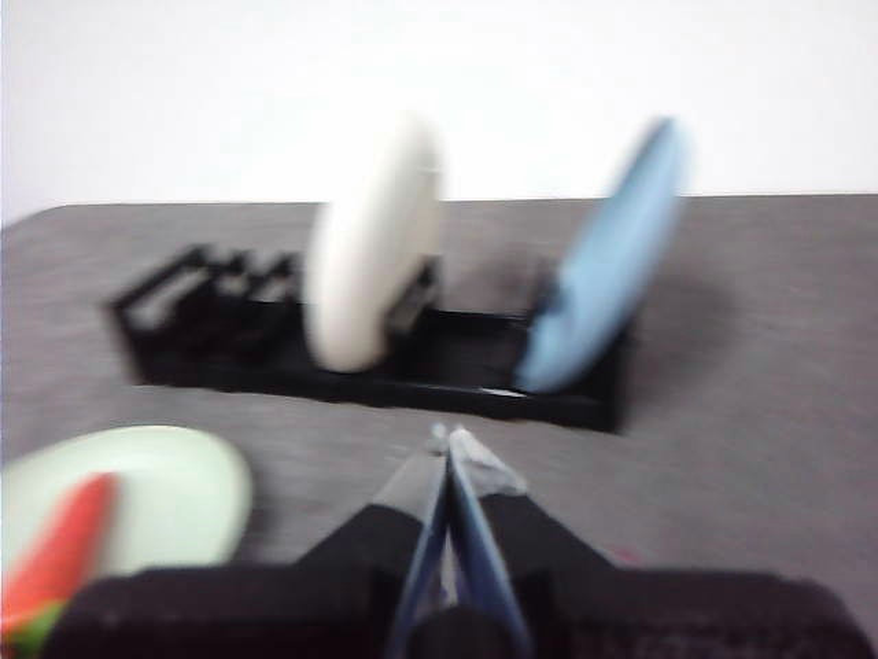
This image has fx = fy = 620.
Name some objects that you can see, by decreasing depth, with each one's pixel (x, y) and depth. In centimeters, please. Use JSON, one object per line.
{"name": "black dish rack", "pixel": [200, 319], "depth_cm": 52.3}
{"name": "white plate", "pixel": [184, 496], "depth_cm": 40.8}
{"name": "white plate", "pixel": [379, 229], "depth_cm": 39.6}
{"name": "orange toy carrot", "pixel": [63, 556], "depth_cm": 34.4}
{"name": "blue plate", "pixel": [609, 267], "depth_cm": 34.4}

